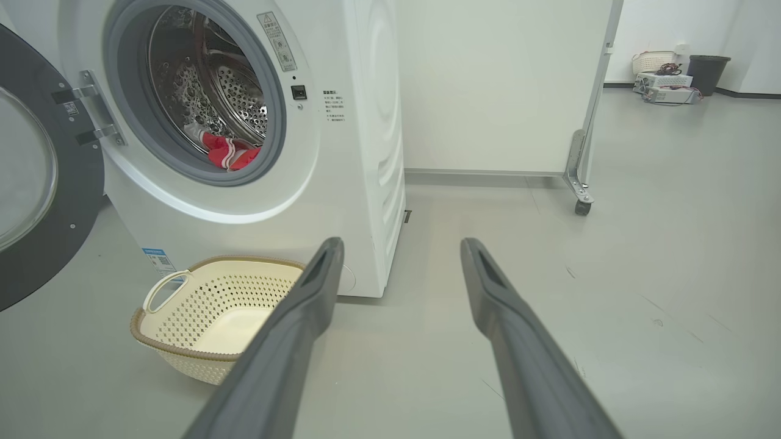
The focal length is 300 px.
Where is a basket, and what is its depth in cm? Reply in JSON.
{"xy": [199, 330], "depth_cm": 62.5}
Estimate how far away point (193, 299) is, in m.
0.619
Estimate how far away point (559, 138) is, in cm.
101.9
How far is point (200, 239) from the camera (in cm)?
65.6
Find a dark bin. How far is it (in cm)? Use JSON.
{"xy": [706, 66], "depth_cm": 208.8}
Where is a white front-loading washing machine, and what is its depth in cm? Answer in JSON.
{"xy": [266, 72], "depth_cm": 45.3}
